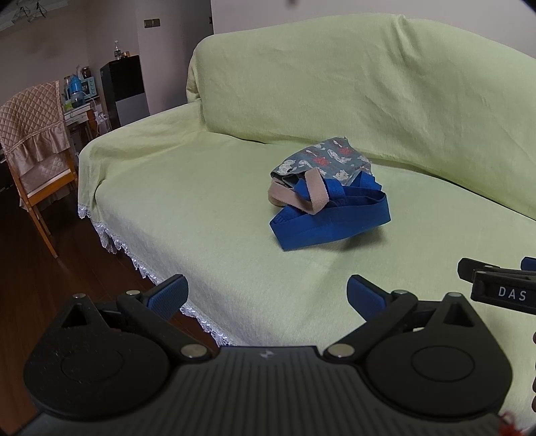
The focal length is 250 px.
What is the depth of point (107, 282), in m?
0.956
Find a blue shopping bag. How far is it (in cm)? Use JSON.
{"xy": [358, 208], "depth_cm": 35.9}
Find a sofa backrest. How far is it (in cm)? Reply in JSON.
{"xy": [438, 99], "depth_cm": 49.2}
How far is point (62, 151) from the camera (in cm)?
101.0
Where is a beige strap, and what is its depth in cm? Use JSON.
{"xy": [280, 196], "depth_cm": 44.5}
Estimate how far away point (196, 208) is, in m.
0.584
